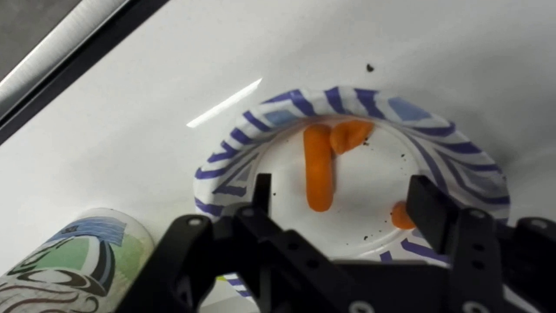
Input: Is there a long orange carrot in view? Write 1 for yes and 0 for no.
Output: 1
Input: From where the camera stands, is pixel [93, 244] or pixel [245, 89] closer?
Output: pixel [245, 89]
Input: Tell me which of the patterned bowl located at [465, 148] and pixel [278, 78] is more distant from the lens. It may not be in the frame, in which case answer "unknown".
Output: pixel [278, 78]
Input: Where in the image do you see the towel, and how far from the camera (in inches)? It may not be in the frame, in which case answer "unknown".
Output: unknown
